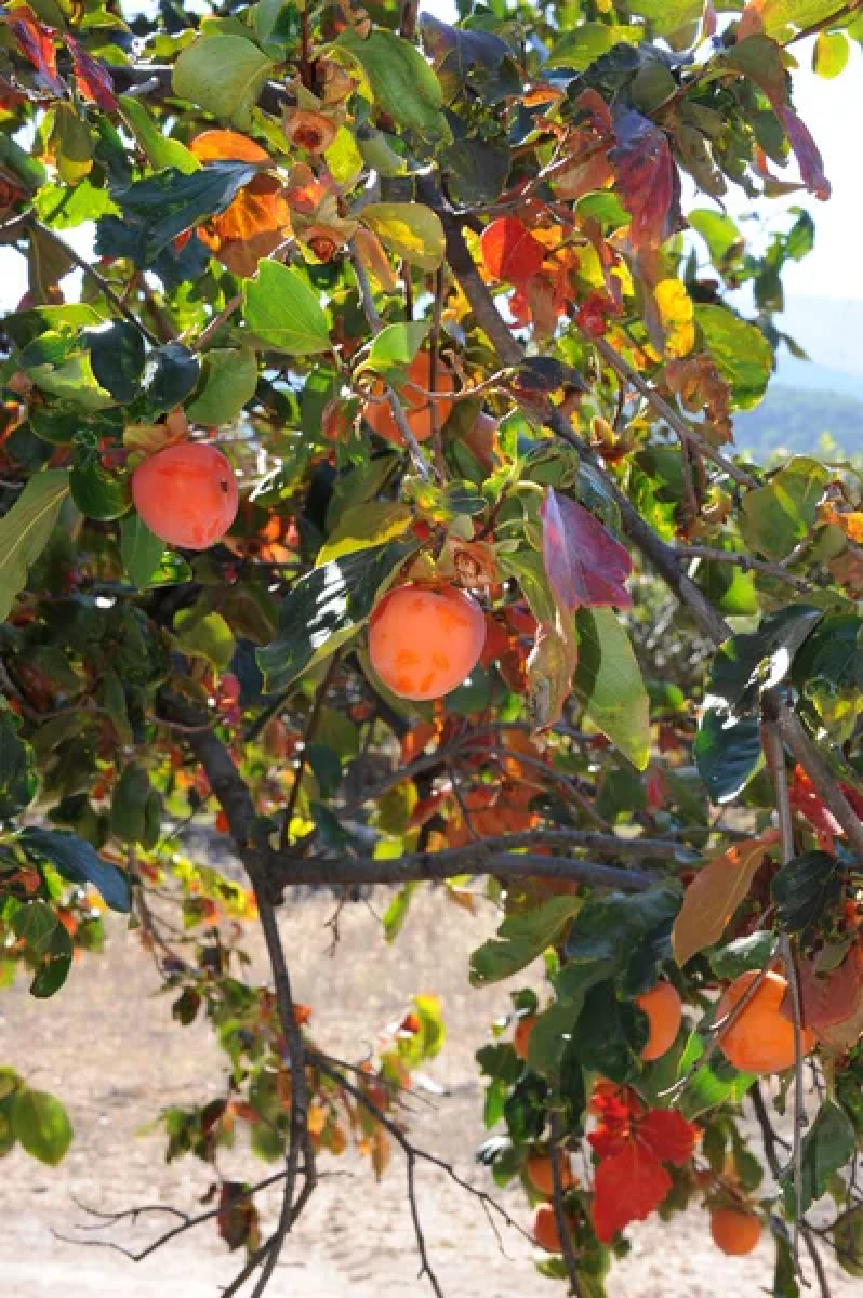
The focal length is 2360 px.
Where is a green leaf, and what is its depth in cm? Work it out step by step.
Pixel: (329, 611)
Endpoints: (264, 676), (416, 541)
Size in the image = sqrt((416 - 264)^2 + (676 - 541)^2) = 203 px
Actual size ≈ 11.2 cm
Distance from the camera = focal length * actual size / size in the image = 2360 * 11.2 / 203 = 130.2 cm
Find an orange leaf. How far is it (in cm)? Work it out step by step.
Pixel: (717, 896)
Endpoints: (675, 959), (773, 829)
Size in the image = sqrt((773 - 675)^2 + (959 - 829)^2) = 163 px
Actual size ≈ 11.6 cm
Distance from the camera = focal length * actual size / size in the image = 2360 * 11.6 / 163 = 168.0 cm
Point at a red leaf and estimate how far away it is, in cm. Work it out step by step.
Pixel: (775, 87)
Endpoints: (747, 37), (827, 197)
Size in the image = sqrt((827 - 747)^2 + (197 - 37)^2) = 179 px
Actual size ≈ 11.2 cm
Distance from the camera = focal length * actual size / size in the image = 2360 * 11.2 / 179 = 147.7 cm
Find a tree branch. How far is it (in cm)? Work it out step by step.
Pixel: (388, 390)
Endpoints: (351, 245), (425, 481)
Size in the image = sqrt((425 - 351)^2 + (481 - 245)^2) = 247 px
Actual size ≈ 14.2 cm
Distance from the camera = focal length * actual size / size in the image = 2360 * 14.2 / 247 = 135.7 cm
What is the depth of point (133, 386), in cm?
141.5
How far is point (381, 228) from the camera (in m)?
1.457
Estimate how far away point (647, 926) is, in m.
2.045
